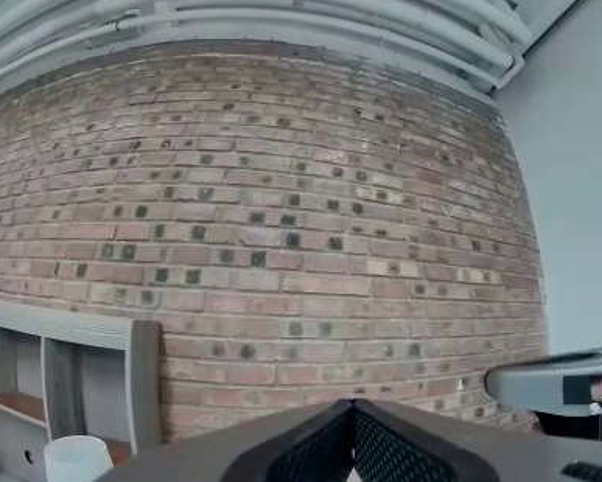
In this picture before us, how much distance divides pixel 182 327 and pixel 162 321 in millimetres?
57

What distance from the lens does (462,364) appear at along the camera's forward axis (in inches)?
21.14

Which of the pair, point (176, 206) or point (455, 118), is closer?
point (176, 206)

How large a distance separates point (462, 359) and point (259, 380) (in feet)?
1.98

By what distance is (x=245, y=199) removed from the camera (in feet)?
2.21

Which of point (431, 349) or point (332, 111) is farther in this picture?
point (332, 111)

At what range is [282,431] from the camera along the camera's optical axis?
0.06 meters

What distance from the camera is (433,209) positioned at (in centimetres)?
72.0

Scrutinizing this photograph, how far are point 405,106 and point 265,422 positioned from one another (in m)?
1.14

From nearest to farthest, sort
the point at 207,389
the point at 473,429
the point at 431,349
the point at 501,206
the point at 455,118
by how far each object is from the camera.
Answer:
the point at 473,429 → the point at 207,389 → the point at 431,349 → the point at 501,206 → the point at 455,118

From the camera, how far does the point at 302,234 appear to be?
2.129ft

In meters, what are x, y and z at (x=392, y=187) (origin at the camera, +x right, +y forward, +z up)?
(0.291, 0.733, 0.184)

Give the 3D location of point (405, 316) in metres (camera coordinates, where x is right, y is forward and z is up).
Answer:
(0.288, 0.584, -0.206)

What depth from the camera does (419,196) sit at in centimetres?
73.1

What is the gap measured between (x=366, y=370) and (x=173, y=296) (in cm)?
53.1

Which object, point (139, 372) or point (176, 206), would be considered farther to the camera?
point (176, 206)

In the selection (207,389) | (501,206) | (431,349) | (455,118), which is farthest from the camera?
(455,118)

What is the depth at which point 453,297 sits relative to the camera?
2.010 ft

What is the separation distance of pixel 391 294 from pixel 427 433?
597 millimetres

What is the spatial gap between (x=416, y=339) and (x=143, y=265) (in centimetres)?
77.1

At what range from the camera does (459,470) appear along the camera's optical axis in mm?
31

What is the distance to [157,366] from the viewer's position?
19.57 inches

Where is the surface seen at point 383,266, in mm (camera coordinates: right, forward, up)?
(231, 633, -69)
